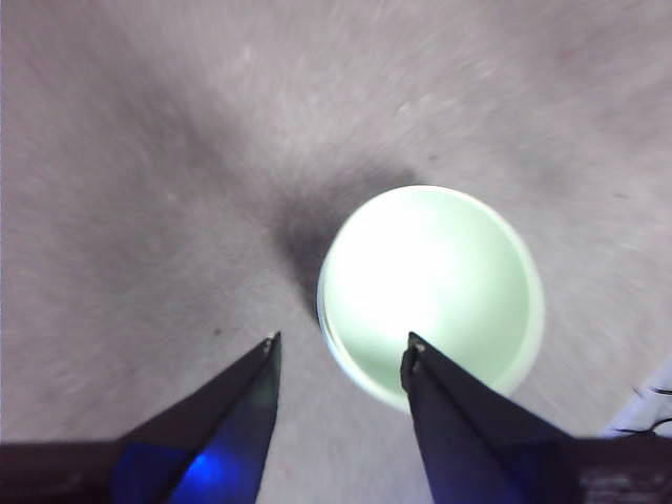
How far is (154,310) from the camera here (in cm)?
34.3

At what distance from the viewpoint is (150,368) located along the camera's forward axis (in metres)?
0.336

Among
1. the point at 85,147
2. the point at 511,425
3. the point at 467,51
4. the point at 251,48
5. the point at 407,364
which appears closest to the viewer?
the point at 511,425

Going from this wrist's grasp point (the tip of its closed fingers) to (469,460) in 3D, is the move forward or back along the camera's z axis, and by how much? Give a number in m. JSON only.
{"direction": "back", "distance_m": 0.038}

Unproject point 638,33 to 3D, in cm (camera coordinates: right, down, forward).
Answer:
(27.5, -20.5, 44.5)

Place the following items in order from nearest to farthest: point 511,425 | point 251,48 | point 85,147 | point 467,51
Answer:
point 511,425, point 85,147, point 251,48, point 467,51

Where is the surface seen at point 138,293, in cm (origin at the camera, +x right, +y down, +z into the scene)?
(-14.8, 2.9, 34.3)

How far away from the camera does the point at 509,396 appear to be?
36.9cm

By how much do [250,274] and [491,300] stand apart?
0.576ft

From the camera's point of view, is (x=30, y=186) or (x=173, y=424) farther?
(x=30, y=186)

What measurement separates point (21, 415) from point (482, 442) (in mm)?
349

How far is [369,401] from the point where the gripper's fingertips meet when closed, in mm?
245

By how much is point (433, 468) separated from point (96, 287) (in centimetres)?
30.6

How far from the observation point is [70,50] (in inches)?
14.53

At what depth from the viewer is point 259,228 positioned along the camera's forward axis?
0.364 metres

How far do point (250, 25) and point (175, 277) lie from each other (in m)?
0.214

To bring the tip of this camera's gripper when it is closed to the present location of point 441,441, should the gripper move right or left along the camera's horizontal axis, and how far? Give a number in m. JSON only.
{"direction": "right", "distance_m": 0.019}

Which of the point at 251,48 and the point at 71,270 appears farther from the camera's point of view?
the point at 251,48

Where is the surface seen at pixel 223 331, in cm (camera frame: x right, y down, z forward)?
(-8.8, 5.7, 34.7)

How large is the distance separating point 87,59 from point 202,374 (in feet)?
0.843

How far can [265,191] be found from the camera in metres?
0.370

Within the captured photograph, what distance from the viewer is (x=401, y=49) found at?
0.406 meters

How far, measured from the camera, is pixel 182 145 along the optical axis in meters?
0.368

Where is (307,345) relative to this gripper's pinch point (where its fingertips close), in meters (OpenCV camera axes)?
(-0.028, 0.040, 0.231)

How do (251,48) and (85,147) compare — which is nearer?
(85,147)

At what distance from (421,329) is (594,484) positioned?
1.014ft

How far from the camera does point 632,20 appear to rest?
17.56 inches
